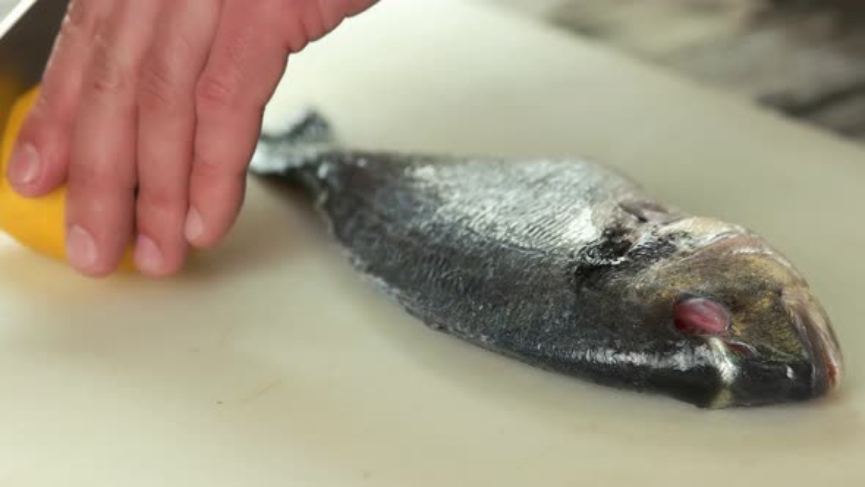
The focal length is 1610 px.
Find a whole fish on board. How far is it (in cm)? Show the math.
Position in the image: (568, 270)
Edge pixels: (255, 160), (840, 363)
Size in pixels = √((840 - 255)² + (363 - 160)²) = 619 px
Actual size ≈ 21.0 cm
Depth = focal length × actual size / size in pixels = 1610 × 21.0 / 619 = 54.6 cm
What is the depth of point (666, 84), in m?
0.717
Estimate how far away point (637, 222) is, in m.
0.556
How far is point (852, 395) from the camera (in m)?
0.529
